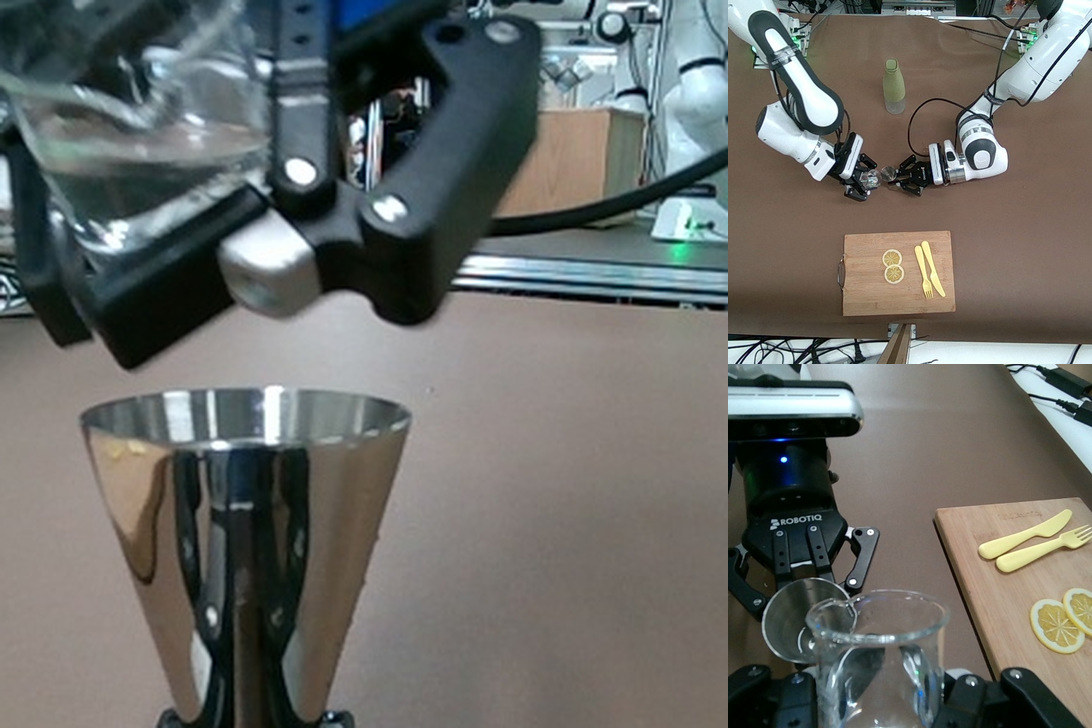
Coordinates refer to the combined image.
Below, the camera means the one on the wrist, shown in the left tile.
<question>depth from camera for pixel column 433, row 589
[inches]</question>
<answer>Roughly 15.2 in</answer>
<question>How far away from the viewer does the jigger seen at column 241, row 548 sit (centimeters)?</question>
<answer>Roughly 11.4 cm</answer>
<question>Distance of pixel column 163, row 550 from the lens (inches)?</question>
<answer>Roughly 4.6 in</answer>
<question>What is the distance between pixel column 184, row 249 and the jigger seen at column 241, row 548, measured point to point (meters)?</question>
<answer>Roughly 0.084 m</answer>
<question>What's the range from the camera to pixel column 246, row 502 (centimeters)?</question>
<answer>Roughly 11.3 cm</answer>
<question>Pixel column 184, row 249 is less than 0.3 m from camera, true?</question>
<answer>Yep</answer>
